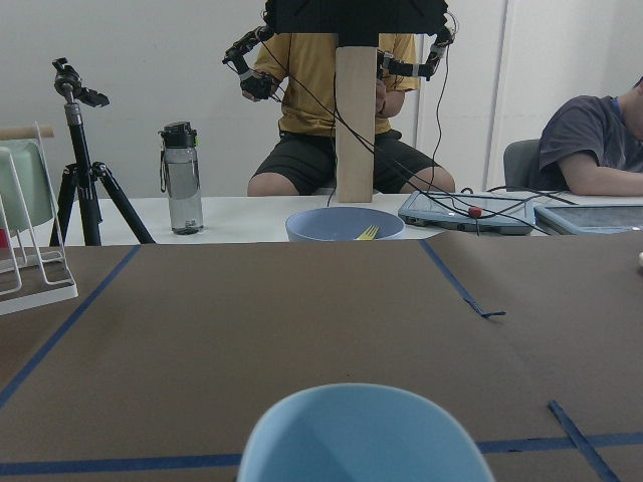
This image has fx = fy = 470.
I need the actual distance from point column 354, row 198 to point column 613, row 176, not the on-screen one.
73.3 centimeters

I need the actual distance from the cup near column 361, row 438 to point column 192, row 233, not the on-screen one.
87.9 centimeters

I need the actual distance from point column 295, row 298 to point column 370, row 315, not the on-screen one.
8.5 centimeters

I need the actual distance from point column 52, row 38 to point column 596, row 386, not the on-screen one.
257.0 centimeters

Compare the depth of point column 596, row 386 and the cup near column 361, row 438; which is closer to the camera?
The cup near column 361, row 438

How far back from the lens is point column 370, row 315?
46.5 centimeters

